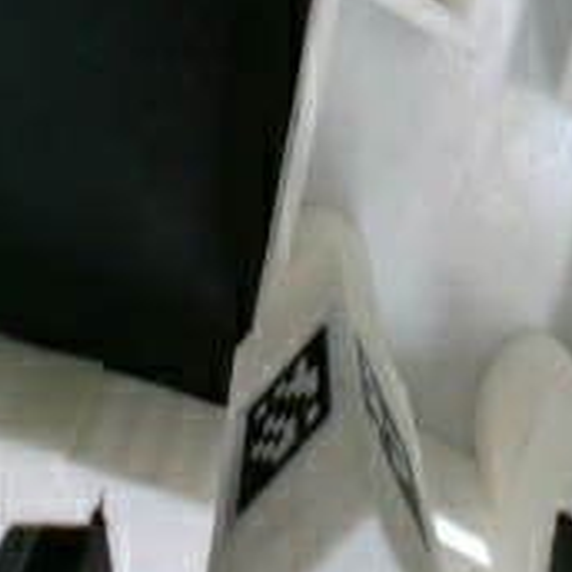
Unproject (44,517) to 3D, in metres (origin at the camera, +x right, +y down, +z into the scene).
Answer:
(-0.062, 0.033, 0.137)

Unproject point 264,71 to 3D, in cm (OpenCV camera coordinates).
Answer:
(-0.6, -3.3, 14.3)

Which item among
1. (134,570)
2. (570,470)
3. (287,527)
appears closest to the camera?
(287,527)

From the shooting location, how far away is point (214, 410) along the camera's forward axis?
6.33 inches

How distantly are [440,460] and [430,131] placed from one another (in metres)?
0.06

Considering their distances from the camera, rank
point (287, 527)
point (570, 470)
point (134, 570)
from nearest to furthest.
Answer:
point (287, 527)
point (570, 470)
point (134, 570)

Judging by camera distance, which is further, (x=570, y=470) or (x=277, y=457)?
(x=570, y=470)

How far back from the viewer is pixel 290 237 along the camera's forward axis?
12.5 cm

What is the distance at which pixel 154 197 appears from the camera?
15.1 cm

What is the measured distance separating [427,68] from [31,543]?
0.11 meters

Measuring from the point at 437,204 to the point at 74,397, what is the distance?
4.21 inches

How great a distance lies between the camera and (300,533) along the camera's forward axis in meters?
0.07

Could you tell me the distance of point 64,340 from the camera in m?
0.16

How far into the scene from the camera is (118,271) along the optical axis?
0.15m

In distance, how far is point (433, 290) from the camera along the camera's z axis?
0.502 feet

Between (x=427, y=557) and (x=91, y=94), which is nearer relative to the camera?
(x=427, y=557)

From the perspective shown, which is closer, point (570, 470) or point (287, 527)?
point (287, 527)

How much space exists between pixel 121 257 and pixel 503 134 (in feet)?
0.36

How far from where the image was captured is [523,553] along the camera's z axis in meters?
0.13

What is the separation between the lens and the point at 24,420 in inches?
5.50

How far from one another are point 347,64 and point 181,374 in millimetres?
72

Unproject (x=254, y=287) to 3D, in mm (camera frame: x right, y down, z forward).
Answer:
(-9, 0, 156)

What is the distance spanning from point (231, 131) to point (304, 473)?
0.08 metres
